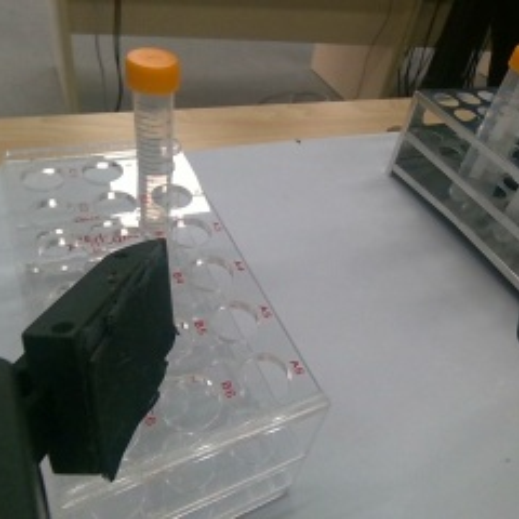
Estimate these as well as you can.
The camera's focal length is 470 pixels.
| width of the orange cap located at (154, 65) in scene (inches) | 0.8 |
| the orange cap located at (154, 65) depth (inches) | 7.1 |
